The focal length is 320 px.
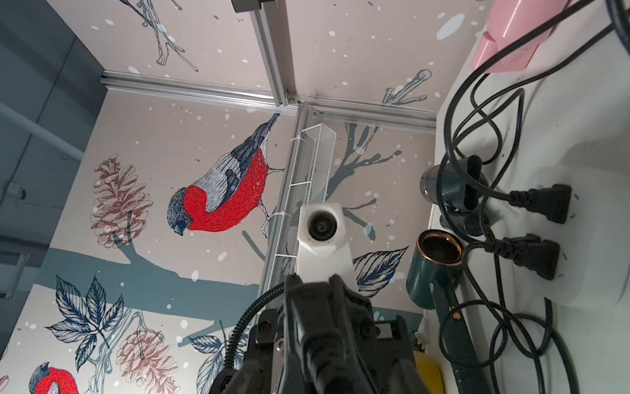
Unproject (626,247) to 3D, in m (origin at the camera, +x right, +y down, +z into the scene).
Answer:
(0.206, 0.031, 0.203)

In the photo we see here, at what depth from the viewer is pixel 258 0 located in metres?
0.428

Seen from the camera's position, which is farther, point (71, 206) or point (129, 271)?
point (71, 206)

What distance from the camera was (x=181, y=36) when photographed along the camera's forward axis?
0.753 metres

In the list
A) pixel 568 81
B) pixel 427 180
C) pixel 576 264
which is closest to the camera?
pixel 576 264

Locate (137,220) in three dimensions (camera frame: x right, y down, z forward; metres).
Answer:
(-0.456, 0.055, 0.833)

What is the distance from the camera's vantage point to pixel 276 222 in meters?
0.757

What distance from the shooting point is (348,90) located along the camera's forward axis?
0.819m

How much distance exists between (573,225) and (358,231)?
576 millimetres

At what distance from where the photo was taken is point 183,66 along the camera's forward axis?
0.849 m

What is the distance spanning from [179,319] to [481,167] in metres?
0.707

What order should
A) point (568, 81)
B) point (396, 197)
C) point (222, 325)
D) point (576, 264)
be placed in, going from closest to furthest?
point (576, 264)
point (568, 81)
point (222, 325)
point (396, 197)

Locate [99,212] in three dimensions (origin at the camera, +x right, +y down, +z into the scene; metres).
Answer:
(-0.557, 0.038, 0.844)

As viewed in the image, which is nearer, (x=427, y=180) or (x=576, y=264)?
(x=576, y=264)

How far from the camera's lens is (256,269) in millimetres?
783

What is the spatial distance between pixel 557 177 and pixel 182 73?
89.1 cm

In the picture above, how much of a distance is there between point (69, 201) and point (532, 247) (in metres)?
1.020

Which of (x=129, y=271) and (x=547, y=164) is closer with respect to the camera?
(x=547, y=164)

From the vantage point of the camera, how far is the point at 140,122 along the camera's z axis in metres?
0.909

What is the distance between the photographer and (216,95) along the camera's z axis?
2.941 ft

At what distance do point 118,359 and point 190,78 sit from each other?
0.674 meters

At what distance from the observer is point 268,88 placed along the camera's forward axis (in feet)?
2.828

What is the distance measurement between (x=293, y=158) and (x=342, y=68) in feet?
0.765
